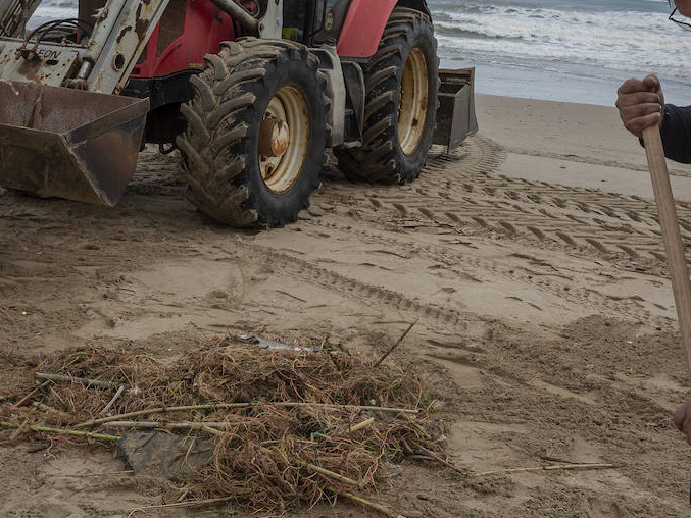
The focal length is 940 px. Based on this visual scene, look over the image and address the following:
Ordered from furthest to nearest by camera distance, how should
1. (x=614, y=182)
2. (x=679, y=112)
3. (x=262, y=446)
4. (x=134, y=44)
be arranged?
(x=614, y=182) → (x=134, y=44) → (x=262, y=446) → (x=679, y=112)

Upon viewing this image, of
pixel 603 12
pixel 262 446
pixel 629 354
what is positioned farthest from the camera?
pixel 603 12

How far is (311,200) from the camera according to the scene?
7.13 metres

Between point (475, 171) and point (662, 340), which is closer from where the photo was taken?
point (662, 340)

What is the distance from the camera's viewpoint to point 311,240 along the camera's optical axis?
6072 millimetres

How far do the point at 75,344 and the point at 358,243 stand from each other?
2.33m

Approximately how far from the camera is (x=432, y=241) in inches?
248

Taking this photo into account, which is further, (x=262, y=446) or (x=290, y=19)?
(x=290, y=19)

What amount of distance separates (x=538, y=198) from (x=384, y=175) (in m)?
1.28

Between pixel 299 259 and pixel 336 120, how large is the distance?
1601 millimetres

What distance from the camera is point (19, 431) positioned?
11.1ft

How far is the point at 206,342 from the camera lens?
13.8 feet

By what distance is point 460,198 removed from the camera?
7580 mm

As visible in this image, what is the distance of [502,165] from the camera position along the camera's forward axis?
9129mm

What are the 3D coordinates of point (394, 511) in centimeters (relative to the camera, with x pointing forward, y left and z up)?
(312, -16, -82)

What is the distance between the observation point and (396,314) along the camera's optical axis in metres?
4.96

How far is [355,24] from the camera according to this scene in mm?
7410

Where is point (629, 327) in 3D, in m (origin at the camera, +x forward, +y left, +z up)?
(5.01, -1.50, -0.36)

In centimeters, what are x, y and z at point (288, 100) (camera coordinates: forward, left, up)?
(629, 38, 107)

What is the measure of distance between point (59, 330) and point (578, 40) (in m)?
25.8

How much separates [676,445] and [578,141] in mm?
7431

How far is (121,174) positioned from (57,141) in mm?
536

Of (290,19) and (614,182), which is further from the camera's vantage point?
(614,182)
